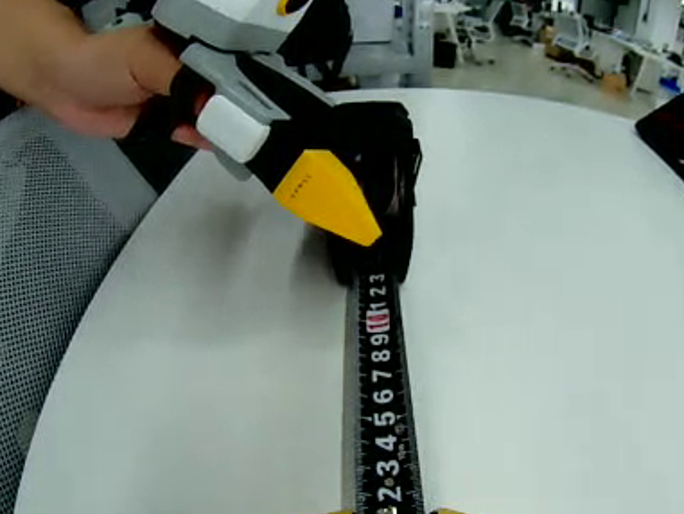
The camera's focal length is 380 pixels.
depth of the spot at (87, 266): 27 cm
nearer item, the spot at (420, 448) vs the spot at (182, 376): the spot at (420, 448)
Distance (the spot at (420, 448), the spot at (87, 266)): 29 cm
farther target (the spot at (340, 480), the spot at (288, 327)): the spot at (288, 327)
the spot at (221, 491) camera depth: 13 cm
